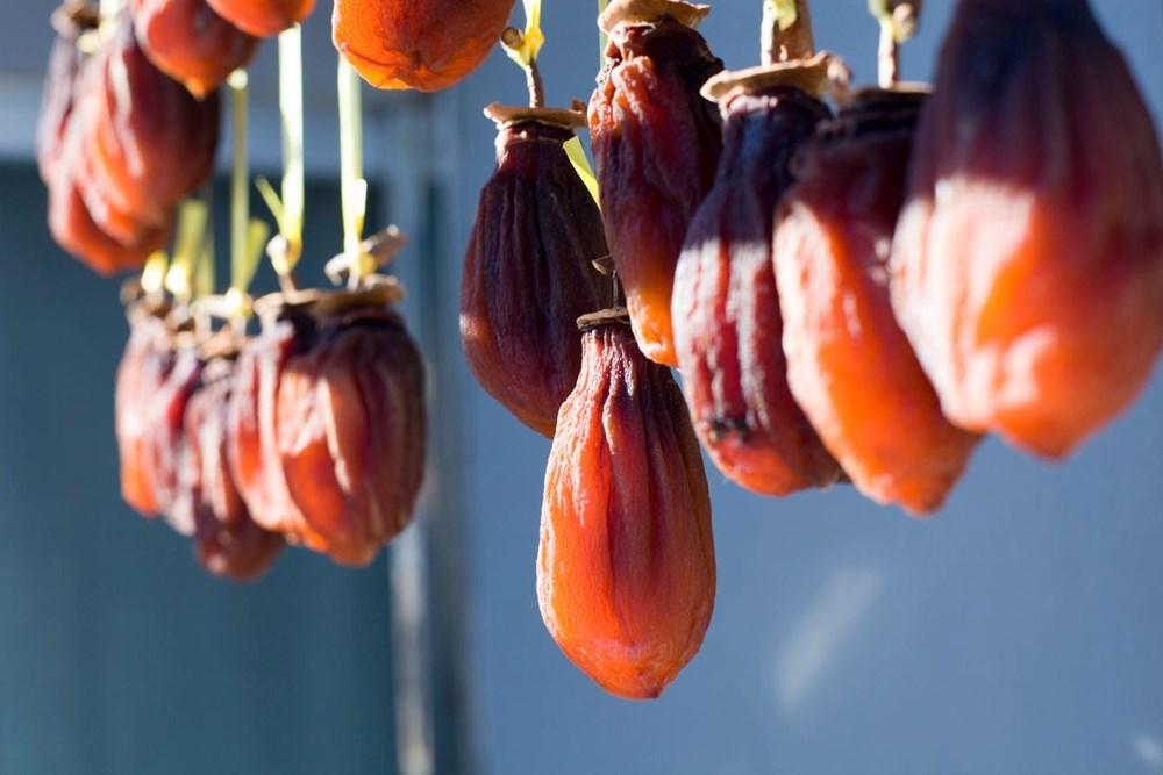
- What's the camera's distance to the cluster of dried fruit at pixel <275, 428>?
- I'd say 570 millimeters.
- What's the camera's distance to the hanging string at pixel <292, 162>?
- I'd say 629 millimeters.
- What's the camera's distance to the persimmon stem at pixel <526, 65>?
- I'd say 476 millimeters.
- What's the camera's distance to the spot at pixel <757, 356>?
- I'd say 380 millimeters.
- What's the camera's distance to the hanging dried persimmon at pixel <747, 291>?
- I'd say 378 millimeters.
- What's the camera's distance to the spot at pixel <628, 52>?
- I'd say 432 millimeters.
